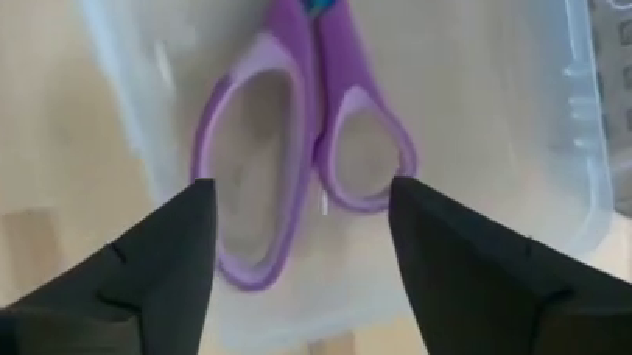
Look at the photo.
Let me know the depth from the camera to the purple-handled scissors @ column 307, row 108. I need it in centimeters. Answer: ~17.4 centimetres
